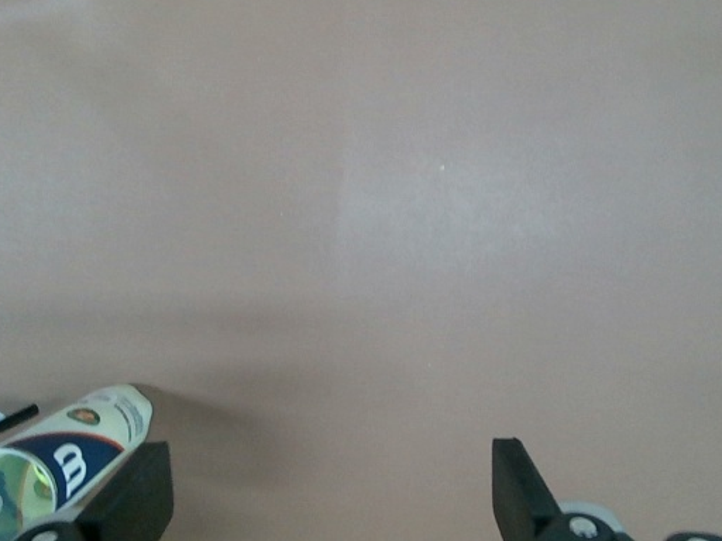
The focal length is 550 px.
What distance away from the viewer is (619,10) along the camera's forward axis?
1.956 ft

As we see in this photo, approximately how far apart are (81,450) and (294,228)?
290 mm

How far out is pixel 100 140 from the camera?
59.8cm

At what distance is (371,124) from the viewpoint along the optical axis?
599mm

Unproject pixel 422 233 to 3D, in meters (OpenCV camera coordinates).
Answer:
(0.068, -0.042, 0.602)

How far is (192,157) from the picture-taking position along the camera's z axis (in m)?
0.599

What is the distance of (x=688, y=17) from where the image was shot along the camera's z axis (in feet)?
1.957

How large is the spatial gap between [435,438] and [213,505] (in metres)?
0.254

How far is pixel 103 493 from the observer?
123mm

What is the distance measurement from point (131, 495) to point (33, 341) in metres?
0.567

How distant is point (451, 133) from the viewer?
0.600 meters

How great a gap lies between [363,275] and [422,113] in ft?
0.628

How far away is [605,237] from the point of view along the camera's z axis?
1.977 feet

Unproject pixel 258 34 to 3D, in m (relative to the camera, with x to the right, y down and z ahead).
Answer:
(-0.113, -0.262, 0.596)

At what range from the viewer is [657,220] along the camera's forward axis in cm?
60.2

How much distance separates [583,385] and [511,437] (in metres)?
0.099

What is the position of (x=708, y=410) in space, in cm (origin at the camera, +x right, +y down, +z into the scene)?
(39.0, 15.7, 60.7)

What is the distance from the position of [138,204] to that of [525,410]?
48.3cm
